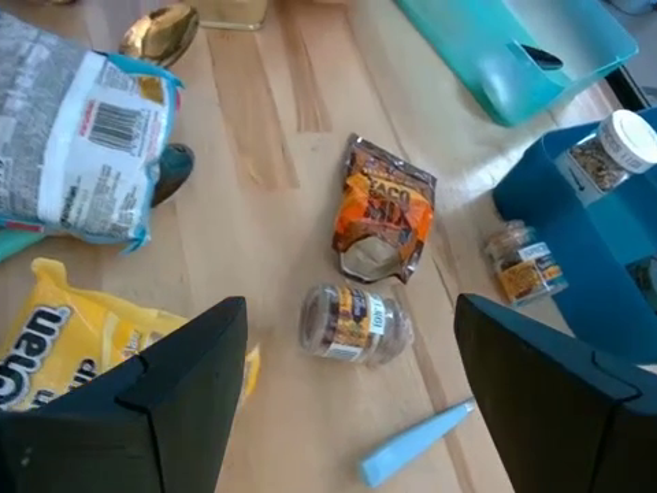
[INFO] the small jar at (356, 326)_width (cm): 3.9
[INFO] farther object (the small jar at (356, 326) | the yellow ramen packet at (80, 329)): small jar
[INFO] longest side of the small jar at (356, 326) (cm): 6.6
